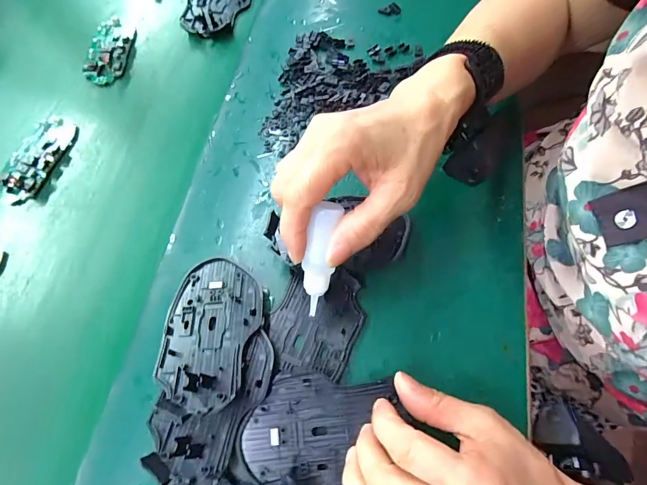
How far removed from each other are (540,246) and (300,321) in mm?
227

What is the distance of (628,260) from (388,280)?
0.489 feet

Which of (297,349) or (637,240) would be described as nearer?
(637,240)

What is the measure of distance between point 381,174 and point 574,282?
0.177 metres

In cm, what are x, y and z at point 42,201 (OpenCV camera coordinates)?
(-26.9, -3.9, 34.8)

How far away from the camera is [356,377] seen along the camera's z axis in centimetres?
26.2

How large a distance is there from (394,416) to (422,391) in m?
0.030

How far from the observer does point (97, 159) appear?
0.357 meters

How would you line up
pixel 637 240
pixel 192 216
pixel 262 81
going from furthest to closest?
pixel 262 81
pixel 192 216
pixel 637 240

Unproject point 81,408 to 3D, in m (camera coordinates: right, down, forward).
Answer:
(-0.187, 0.128, 0.280)

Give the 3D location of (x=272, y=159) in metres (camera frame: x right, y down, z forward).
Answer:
(-0.048, -0.078, 0.343)

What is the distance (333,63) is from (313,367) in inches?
11.97

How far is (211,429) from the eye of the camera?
0.797ft

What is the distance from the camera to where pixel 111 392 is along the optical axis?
0.281 meters

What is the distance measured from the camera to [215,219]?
0.319m

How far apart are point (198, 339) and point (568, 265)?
28.6 cm

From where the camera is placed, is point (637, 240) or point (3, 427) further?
point (3, 427)

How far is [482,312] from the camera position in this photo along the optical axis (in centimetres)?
28.3

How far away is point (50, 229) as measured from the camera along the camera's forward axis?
32.8cm

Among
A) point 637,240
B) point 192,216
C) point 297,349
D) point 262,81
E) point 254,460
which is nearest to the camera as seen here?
point 637,240

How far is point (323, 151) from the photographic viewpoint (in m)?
0.197

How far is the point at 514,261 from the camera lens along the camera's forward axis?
304mm
